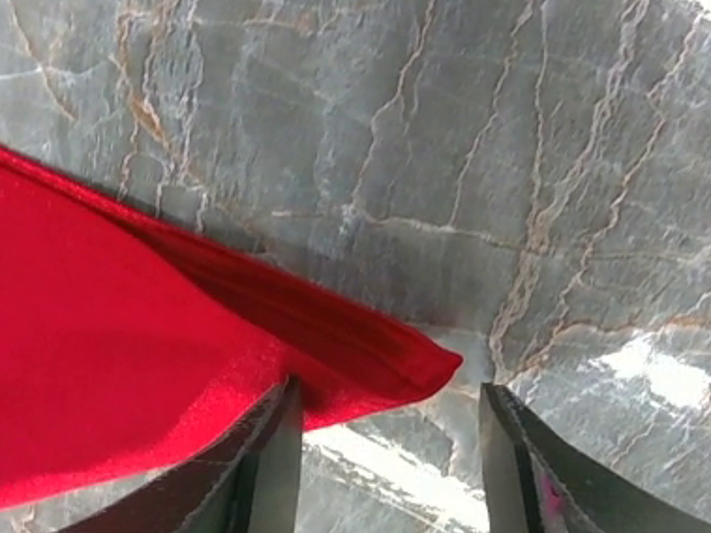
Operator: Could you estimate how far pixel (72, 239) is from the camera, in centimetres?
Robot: About 16.9 centimetres.
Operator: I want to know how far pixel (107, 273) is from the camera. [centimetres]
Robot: About 17.0 centimetres from the camera.
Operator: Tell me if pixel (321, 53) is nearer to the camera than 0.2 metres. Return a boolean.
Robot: true
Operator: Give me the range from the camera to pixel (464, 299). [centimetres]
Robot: Close to 15.1 centimetres.
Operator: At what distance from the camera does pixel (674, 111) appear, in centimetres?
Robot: Its depth is about 12.5 centimetres.
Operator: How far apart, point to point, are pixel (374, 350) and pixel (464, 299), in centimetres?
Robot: Close to 2.3 centimetres.
